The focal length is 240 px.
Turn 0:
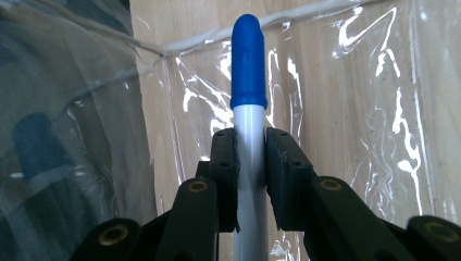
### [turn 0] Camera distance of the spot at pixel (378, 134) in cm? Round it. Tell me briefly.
It's 18 cm away.

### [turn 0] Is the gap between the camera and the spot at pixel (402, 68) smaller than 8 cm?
No

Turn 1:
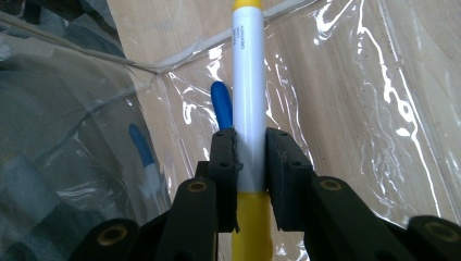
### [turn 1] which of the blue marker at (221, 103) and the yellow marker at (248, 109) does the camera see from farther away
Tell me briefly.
Probably the blue marker.

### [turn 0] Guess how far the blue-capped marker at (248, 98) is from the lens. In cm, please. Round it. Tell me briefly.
The depth is 11 cm.

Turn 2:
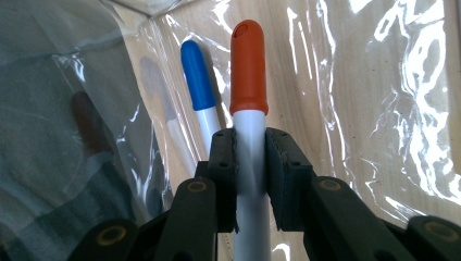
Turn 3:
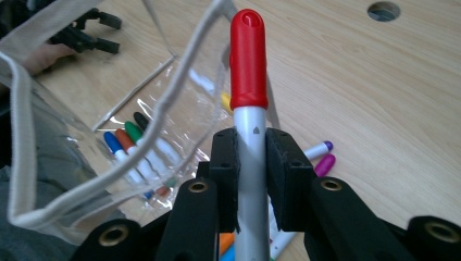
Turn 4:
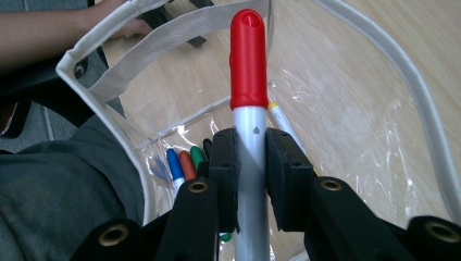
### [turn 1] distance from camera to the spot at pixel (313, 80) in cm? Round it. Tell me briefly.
About 19 cm.

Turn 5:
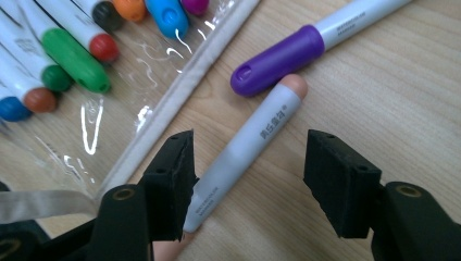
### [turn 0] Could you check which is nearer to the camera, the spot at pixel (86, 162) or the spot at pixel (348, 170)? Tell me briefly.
The spot at pixel (348, 170).

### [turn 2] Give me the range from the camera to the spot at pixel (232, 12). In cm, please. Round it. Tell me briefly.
16 cm, roughly.

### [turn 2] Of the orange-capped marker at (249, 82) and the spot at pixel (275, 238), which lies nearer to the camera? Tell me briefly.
Should be the orange-capped marker at (249, 82).

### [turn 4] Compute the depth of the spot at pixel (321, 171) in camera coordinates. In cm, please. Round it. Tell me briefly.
It's roughly 32 cm from the lens.

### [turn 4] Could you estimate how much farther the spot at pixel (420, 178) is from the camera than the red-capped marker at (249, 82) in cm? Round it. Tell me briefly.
About 20 cm further away.

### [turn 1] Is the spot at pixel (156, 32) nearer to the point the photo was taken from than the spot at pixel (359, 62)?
No

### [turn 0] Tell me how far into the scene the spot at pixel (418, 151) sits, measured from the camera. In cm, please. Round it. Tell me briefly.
17 cm.

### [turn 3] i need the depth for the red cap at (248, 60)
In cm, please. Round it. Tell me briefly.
11 cm from the camera.

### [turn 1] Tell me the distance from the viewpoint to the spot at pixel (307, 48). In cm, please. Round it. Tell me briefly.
Its depth is about 19 cm.

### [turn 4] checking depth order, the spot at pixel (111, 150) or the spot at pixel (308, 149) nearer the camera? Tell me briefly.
It's the spot at pixel (308, 149).

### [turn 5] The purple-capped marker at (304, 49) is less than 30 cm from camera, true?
Yes

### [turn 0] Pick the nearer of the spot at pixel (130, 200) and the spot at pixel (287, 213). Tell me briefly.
Going with the spot at pixel (287, 213).

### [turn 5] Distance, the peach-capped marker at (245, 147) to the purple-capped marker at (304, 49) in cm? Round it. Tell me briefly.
Straight line: 5 cm.

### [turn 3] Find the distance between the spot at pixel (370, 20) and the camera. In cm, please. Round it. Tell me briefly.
I'd estimate 39 cm.

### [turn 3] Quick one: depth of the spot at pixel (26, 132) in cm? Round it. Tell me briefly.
15 cm or so.

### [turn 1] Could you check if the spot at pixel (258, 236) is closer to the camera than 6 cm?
No

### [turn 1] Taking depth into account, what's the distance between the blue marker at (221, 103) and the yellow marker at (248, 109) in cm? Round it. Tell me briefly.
~9 cm

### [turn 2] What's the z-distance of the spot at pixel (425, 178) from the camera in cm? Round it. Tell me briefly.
About 16 cm.

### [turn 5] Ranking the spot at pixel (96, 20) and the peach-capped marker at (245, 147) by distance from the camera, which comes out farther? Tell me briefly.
I think the spot at pixel (96, 20).

